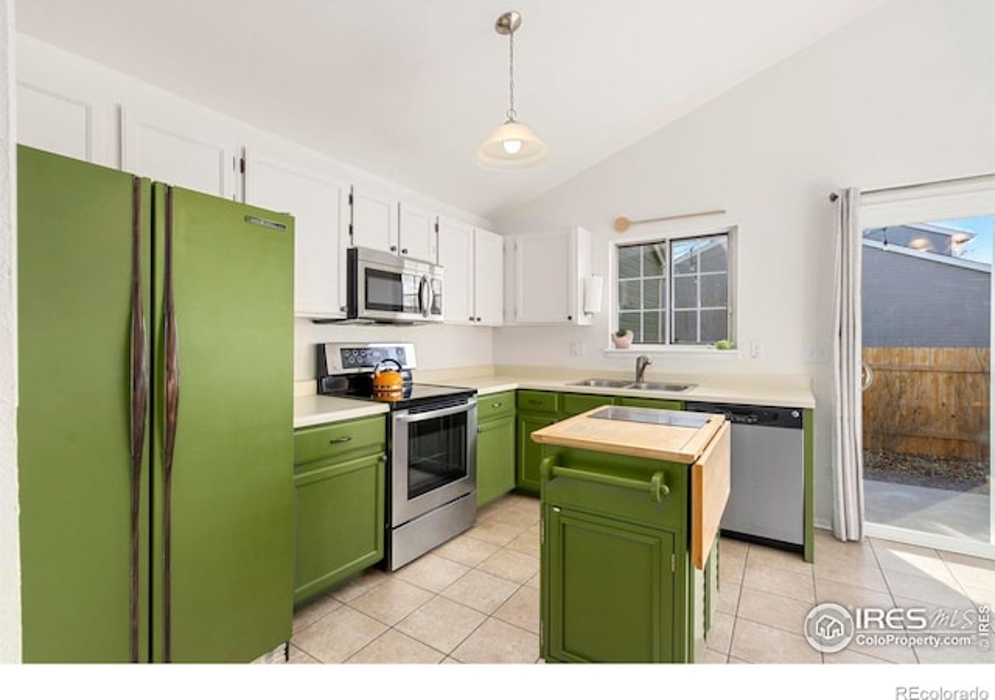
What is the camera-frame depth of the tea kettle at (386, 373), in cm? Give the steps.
Edges: (388, 358), (388, 391)
True size across the line of sight ≈ 20.1 cm
Size in the image = 391 − 358 = 33 px
Focal length ≈ 480 px
Depth = focal length × true size / size in the image = 480 × 20.1 / 33 = 292.4 cm
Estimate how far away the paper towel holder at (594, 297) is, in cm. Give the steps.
Edges: (594, 274), (592, 315)
True size across the line of sight ≈ 33.1 cm
Size in the image = √((594 − 592)² + (315 − 274)²) = 41 px
Depth = focal length × true size / size in the image = 480 × 33.1 / 41 = 387.5 cm
